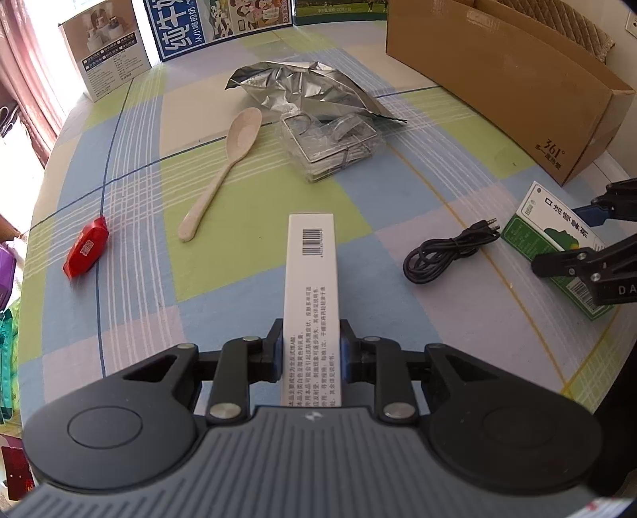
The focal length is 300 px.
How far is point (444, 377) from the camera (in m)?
0.069
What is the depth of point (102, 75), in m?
0.352
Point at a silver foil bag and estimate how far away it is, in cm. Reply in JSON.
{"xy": [303, 86], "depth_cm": 25.7}
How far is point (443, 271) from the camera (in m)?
0.189
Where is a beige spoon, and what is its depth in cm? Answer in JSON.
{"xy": [243, 135], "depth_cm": 26.9}
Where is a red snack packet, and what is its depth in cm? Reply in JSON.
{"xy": [86, 249], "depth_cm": 19.1}
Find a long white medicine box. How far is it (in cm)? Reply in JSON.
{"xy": [311, 287], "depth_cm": 13.9}
